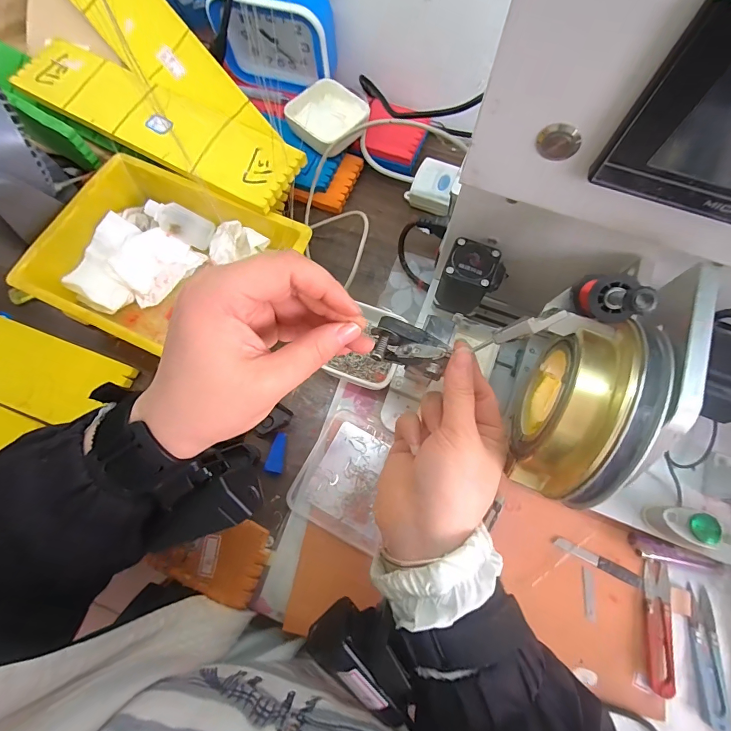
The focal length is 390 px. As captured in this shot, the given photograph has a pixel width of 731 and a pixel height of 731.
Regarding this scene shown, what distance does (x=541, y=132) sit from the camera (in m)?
0.205

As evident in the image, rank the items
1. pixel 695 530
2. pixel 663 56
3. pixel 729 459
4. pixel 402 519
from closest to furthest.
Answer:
pixel 663 56
pixel 402 519
pixel 695 530
pixel 729 459

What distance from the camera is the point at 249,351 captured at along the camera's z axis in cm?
19.5

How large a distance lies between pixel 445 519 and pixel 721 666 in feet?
1.048

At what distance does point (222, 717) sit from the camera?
203 millimetres

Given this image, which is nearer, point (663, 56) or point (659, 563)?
point (663, 56)

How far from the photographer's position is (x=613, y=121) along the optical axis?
186 millimetres

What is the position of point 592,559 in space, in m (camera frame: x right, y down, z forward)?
(0.206, 0.177, 0.351)

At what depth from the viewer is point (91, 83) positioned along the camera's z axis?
44.0 cm

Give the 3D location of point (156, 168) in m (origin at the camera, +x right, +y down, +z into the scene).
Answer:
(-0.230, -0.217, 0.426)

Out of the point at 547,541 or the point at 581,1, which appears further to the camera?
the point at 547,541

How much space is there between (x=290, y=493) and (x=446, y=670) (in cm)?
19.8

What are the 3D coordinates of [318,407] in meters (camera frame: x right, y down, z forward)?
(-0.049, 0.044, 0.403)

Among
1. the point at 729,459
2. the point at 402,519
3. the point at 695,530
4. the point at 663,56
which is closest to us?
the point at 663,56

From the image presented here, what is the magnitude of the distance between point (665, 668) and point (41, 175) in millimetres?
734

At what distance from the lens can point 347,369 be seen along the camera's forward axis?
1.316 ft

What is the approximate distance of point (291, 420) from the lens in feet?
1.314

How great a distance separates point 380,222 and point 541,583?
42.4cm

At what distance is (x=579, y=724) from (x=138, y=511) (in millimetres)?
267

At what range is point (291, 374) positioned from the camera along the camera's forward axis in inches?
7.85

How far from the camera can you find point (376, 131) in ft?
1.615

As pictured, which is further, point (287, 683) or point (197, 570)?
point (197, 570)

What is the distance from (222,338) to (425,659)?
20.8 cm
